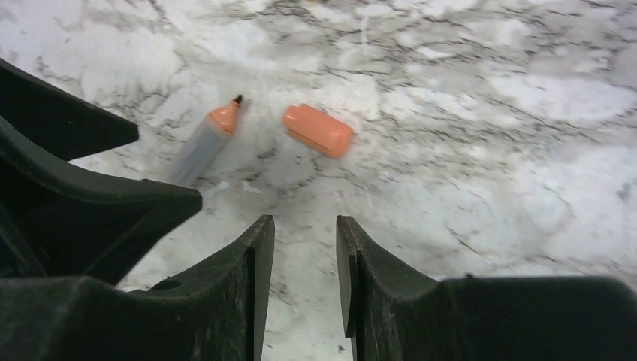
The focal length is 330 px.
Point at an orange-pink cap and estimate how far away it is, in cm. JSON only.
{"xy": [324, 133], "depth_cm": 20.8}
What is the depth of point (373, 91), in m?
0.215
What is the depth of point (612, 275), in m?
0.181
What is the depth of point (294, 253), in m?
0.233
